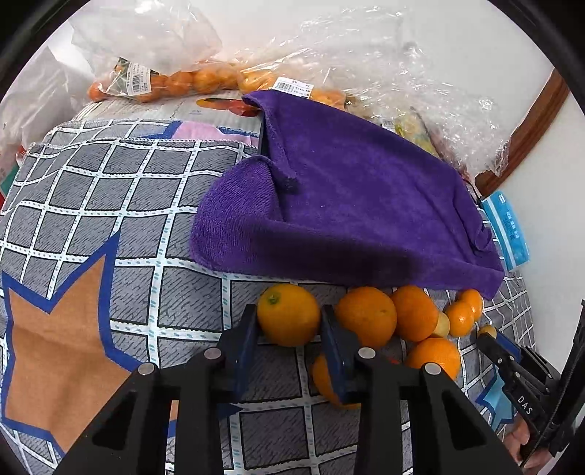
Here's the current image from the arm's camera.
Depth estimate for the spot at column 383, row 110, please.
274mm
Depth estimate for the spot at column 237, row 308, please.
124mm
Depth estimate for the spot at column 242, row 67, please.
248mm
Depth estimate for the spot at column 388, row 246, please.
135mm
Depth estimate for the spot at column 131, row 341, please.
90mm
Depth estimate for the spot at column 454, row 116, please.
246mm
